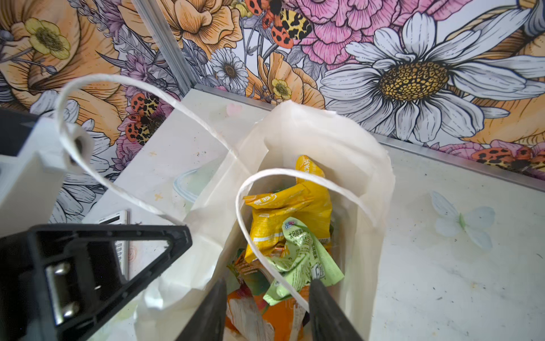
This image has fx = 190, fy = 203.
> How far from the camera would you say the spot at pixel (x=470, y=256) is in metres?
0.339
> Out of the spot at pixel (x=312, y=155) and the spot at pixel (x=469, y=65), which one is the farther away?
spot at pixel (x=469, y=65)
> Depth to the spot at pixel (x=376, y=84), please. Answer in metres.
0.407
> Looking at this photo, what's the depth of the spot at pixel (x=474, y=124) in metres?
0.382
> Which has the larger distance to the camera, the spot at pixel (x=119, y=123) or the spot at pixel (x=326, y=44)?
spot at pixel (x=119, y=123)
